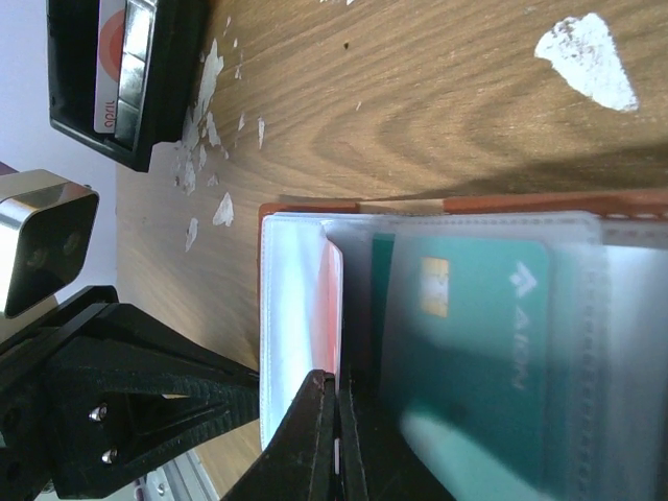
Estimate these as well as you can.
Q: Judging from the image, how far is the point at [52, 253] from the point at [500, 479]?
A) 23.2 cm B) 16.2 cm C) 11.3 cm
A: B
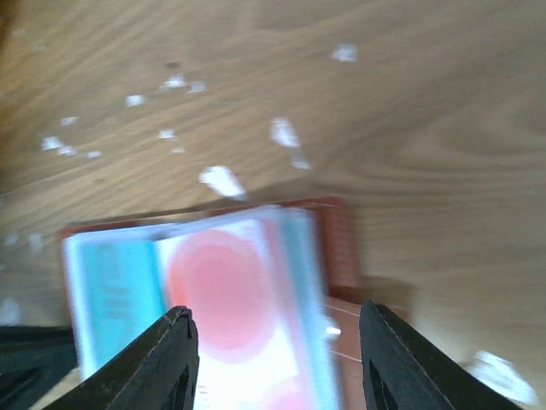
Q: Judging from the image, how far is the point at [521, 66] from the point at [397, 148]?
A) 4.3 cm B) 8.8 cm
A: A
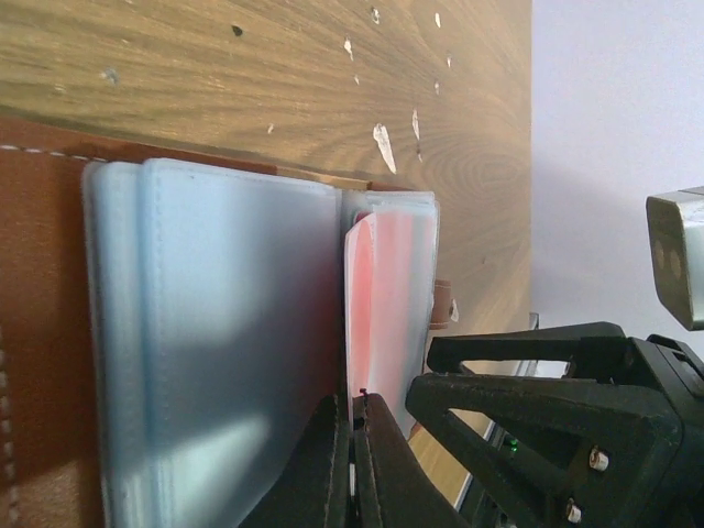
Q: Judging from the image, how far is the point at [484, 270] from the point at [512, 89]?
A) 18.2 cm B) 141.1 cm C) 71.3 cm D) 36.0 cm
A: A
